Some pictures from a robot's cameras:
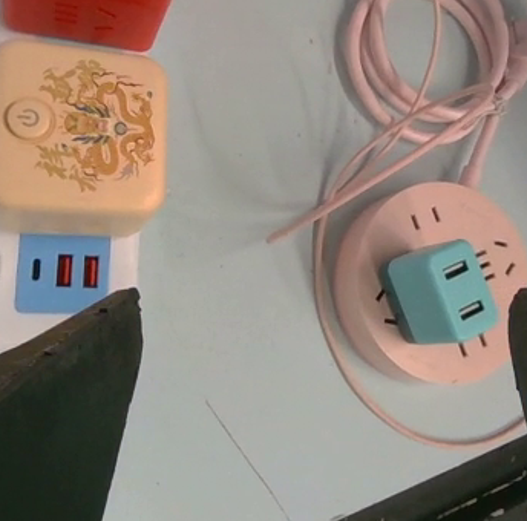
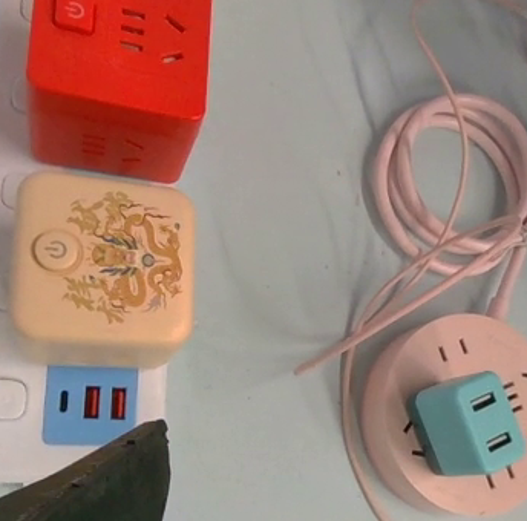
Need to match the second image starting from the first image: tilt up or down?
up

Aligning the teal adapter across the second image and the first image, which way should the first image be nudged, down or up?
down

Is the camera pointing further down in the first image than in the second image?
yes

